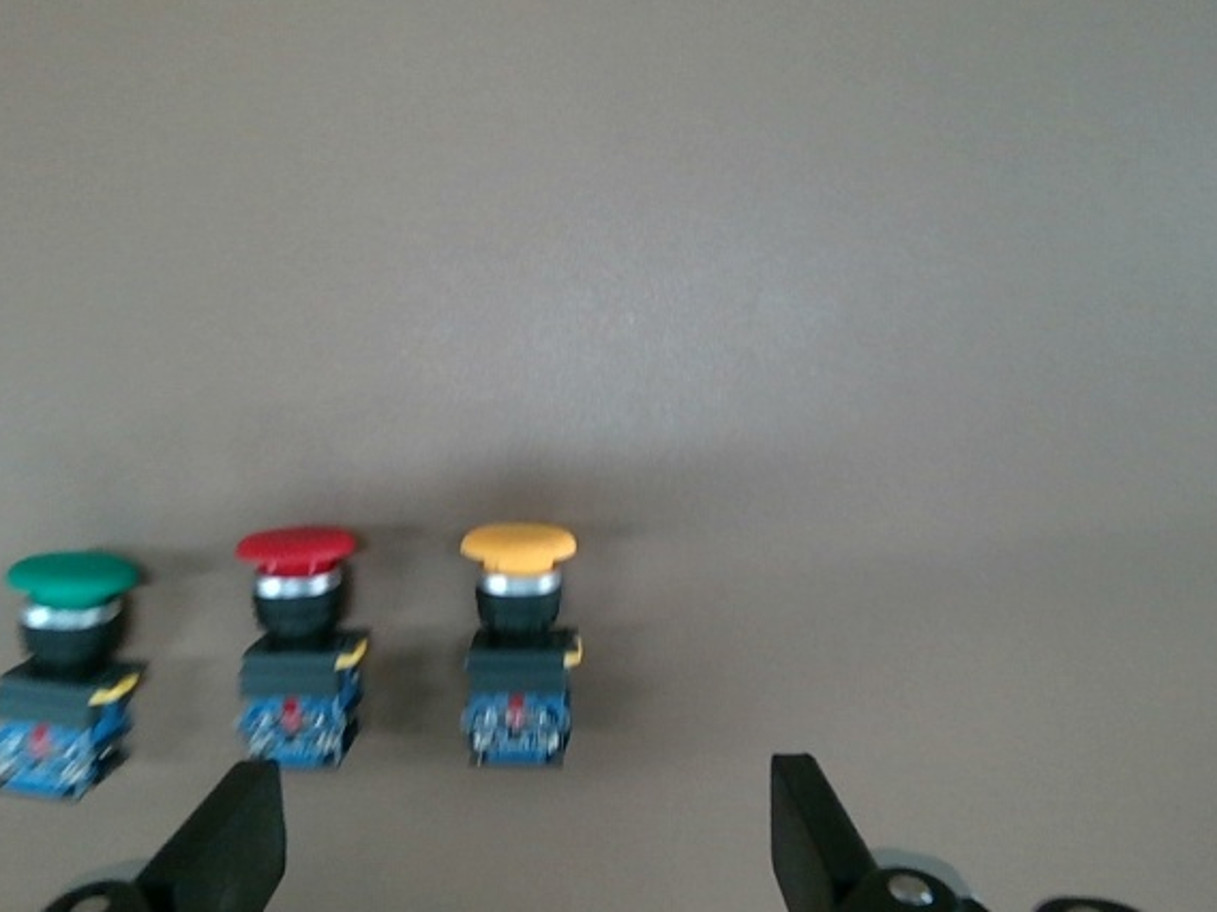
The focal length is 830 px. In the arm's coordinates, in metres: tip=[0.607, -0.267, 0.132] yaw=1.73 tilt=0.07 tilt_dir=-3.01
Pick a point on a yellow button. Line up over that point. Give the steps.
Yellow button: pixel (517, 641)
Going straight down, the gripper lands at: (546, 628)
Offset right in the image ~ -0.010 m
Offset up in the image ~ -0.004 m
Image right, in the arm's axes = (cos(yaw), sin(yaw)) = (cos(1.73), sin(1.73)) = (-0.159, 0.987)
Image up, in the arm's axes = (-sin(yaw), cos(yaw)) = (-0.987, -0.159)
Move = offset right * image right + offset up * image up = -0.010 * (-0.159, 0.987) + (-0.004) * (-0.987, -0.159) = (0.006, -0.009) m
New position = tip + move = (0.607, -0.267) + (0.006, -0.009) = (0.613, -0.276) m
Distance to move = sqrt(0.006**2 + (-0.009)**2) = 0.011 m
Lined up already (within 0.02 m)? 0.011 < 0.02, so yes
